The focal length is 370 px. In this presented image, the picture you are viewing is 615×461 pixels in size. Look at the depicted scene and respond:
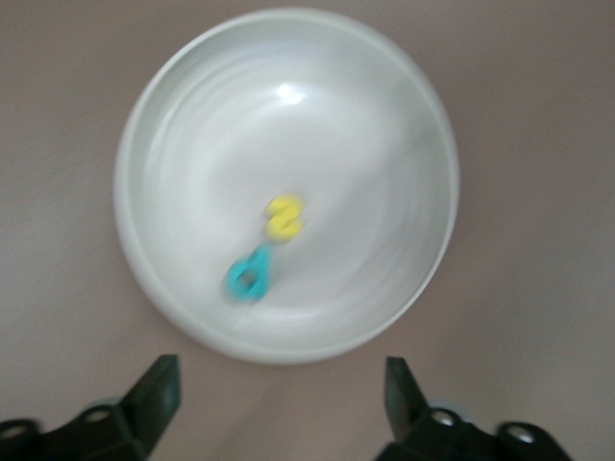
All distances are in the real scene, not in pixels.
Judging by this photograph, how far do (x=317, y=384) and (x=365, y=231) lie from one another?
0.365 feet

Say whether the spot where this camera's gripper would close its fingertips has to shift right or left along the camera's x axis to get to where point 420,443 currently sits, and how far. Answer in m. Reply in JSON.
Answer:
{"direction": "right", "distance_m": 0.039}

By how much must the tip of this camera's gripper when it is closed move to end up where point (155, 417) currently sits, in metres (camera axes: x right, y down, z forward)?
(-0.042, 0.004, -0.037)

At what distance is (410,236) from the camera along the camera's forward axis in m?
0.250

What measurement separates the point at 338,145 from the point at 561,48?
190 millimetres

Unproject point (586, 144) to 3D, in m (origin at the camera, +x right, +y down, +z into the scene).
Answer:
(0.216, -0.068, 0.287)

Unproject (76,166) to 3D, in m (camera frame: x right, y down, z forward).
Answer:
(-0.131, -0.037, 0.207)

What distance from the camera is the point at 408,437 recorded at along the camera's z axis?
0.098m

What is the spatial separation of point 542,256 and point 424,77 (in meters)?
0.168

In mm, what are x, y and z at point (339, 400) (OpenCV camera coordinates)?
(21, 119, 263)

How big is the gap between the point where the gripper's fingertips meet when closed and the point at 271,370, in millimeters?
92

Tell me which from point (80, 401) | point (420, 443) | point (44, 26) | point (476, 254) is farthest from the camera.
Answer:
point (476, 254)

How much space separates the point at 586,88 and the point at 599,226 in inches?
4.29

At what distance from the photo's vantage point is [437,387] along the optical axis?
282 mm

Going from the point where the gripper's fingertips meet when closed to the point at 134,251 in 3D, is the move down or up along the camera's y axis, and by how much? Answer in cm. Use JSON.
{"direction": "up", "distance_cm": 5.0}

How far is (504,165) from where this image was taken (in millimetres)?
272

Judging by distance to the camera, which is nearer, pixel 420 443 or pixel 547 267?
pixel 420 443

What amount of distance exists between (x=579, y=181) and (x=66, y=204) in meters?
0.360

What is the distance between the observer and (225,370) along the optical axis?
9.48 inches

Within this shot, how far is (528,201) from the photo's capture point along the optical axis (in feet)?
0.921

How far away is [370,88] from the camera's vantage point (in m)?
0.229

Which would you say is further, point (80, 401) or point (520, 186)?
point (520, 186)

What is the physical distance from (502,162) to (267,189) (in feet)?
0.571

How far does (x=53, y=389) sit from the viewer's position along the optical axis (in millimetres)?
218

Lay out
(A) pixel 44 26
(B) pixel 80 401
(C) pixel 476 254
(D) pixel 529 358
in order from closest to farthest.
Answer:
(A) pixel 44 26, (B) pixel 80 401, (C) pixel 476 254, (D) pixel 529 358

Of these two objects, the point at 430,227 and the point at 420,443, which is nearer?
the point at 420,443

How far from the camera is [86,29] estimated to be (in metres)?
0.201
